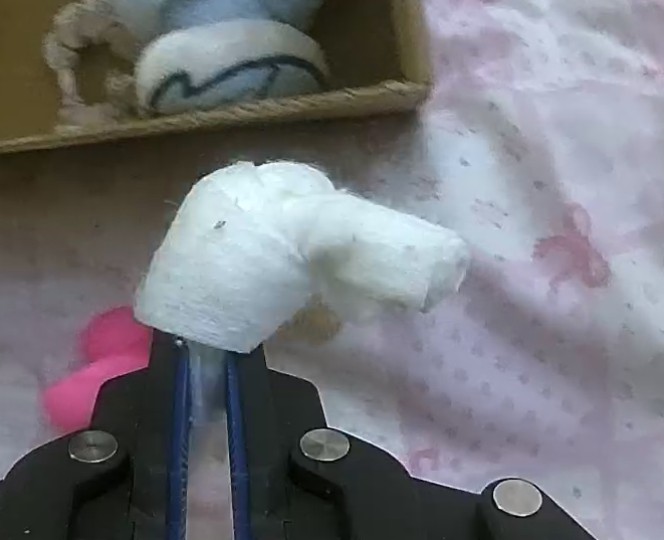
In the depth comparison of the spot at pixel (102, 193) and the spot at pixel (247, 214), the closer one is the spot at pixel (247, 214).
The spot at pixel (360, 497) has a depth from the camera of 72 mm.
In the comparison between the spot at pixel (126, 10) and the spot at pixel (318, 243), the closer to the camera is the spot at pixel (318, 243).
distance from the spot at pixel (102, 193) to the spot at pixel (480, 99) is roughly 136 mm
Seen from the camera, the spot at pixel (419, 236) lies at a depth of 100 mm.
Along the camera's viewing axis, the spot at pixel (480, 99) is 198 mm out.
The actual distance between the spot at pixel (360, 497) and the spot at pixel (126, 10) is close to 164 mm.
